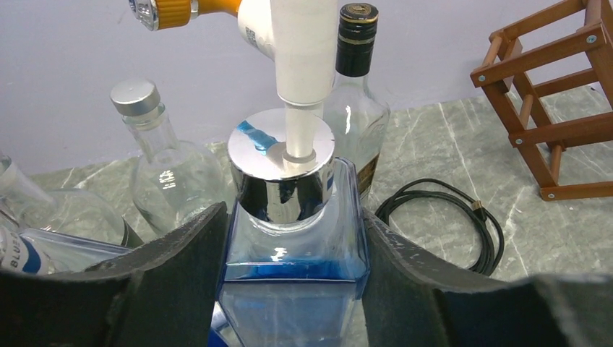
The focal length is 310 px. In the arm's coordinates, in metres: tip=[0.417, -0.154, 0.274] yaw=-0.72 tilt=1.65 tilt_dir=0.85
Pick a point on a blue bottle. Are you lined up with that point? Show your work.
Blue bottle: pixel (296, 260)
Spot straight below the gripper: (293, 211)
Error right in the image ≈ 0.003 m
Error up in the image ≈ -0.033 m
Image right, in the arm's axes = (cos(yaw), sin(yaw)) = (cos(-0.72), sin(-0.72)) = (0.752, -0.659)
Image up, in the arm's axes = (-sin(yaw), cos(yaw)) = (0.659, 0.752)
Move = error right × image right + error up × image up = 0.003 × (0.752, -0.659) + (-0.033) × (0.659, 0.752) = (-0.019, -0.027) m
Goal = tip + move = (0.417, -0.154) + (-0.019, -0.027) = (0.398, -0.181) m
Distance to move = √((-0.019)² + (-0.027)²) = 0.033 m
Lined up (within 0.02 m)? 0.033 ≥ 0.02, so no
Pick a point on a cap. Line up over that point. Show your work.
Cap: pixel (134, 95)
Spot straight below the gripper: (293, 211)
Error right in the image ≈ -0.123 m
Error up in the image ≈ 0.110 m
Image right, in the arm's axes = (cos(yaw), sin(yaw)) = (cos(-0.72), sin(-0.72)) = (0.752, -0.659)
Image up, in the arm's axes = (-sin(yaw), cos(yaw)) = (0.659, 0.752)
Move = error right × image right + error up × image up = -0.123 × (0.752, -0.659) + 0.110 × (0.659, 0.752) = (-0.020, 0.164) m
Goal = tip + move = (0.417, -0.154) + (-0.020, 0.164) = (0.397, 0.010) m
Distance to move = √((-0.020)² + 0.164²) = 0.165 m
Lined up before the move (within 0.02 m)? 0.165 ≥ 0.02, so no
